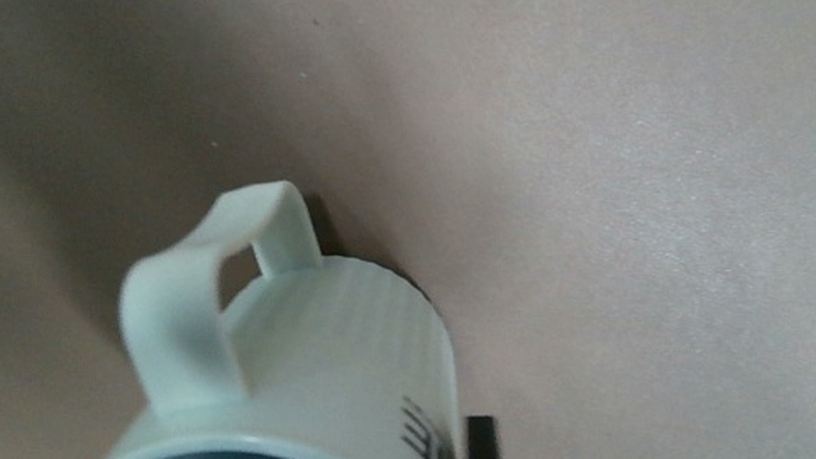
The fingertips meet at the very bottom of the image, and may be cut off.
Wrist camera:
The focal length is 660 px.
For a student exercise: find the displacement, in the gripper frame, from the fingertips to the cup at pixel x=293, y=397.
[A] 20 mm to the right, then 29 mm up, then 36 mm back
[B] 20 mm to the right, then 29 mm down, then 36 mm back
[C] 20 mm to the left, then 29 mm down, then 36 mm back
[D] 20 mm to the left, then 29 mm up, then 36 mm back
Answer: D
